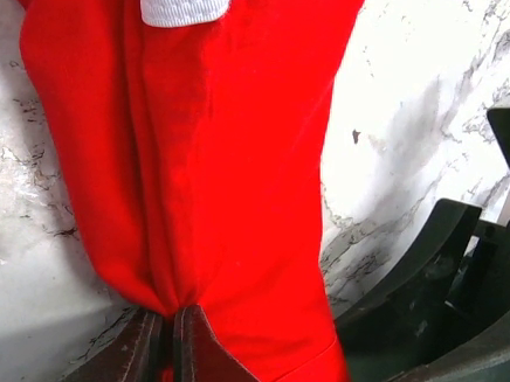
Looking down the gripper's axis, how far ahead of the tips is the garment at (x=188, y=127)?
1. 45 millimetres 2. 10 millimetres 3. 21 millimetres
2
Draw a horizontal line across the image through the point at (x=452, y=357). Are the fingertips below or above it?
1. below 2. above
2
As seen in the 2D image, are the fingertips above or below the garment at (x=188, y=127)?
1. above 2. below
2
